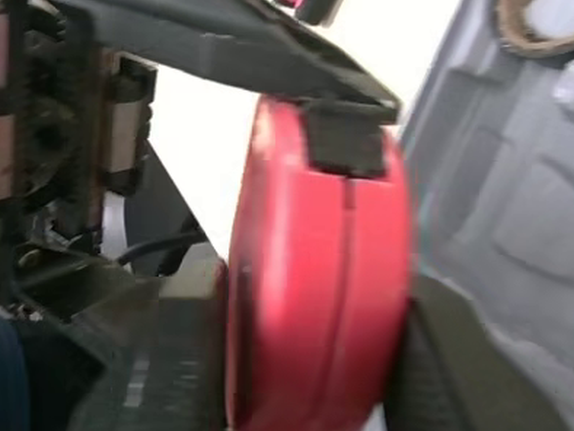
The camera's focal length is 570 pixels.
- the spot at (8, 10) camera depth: 10.5 centimeters
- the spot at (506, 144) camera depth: 16.8 centimeters
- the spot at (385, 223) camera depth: 7.2 centimeters
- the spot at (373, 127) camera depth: 8.2 centimeters
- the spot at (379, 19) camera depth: 24.3 centimeters
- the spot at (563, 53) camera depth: 14.9 centimeters
